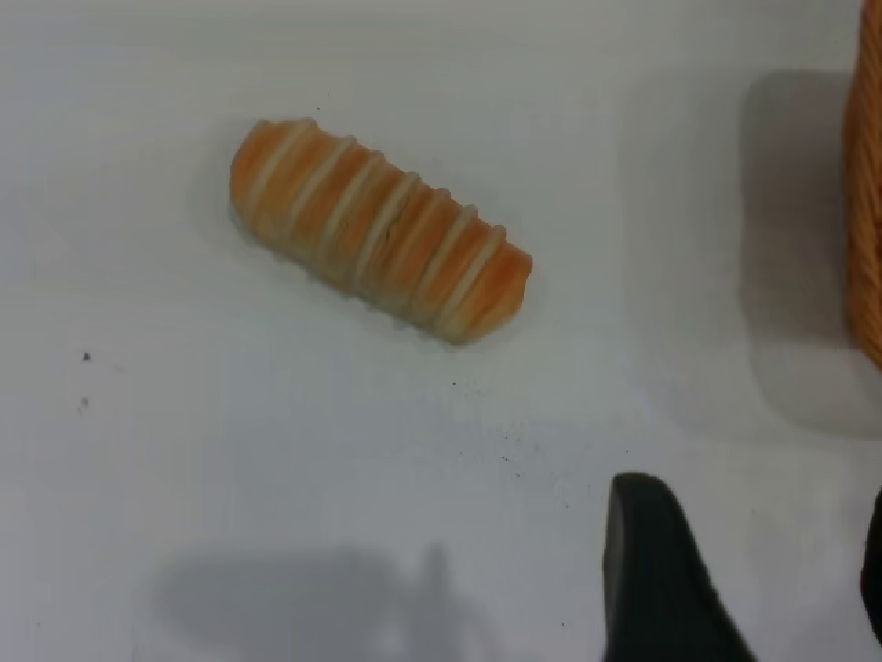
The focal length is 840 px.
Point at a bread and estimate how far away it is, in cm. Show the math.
Location: (387, 237)
Edges: (237, 151), (517, 310)
Size in pixels = √((517 − 237)² + (310 − 151)²) = 322 px
Real size ≈ 13.2 cm
Distance = focal length × real size / size in pixels = 840 × 13.2 / 322 = 34.4 cm
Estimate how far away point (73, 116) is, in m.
0.383
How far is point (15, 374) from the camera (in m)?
0.341
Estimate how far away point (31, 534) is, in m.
0.322
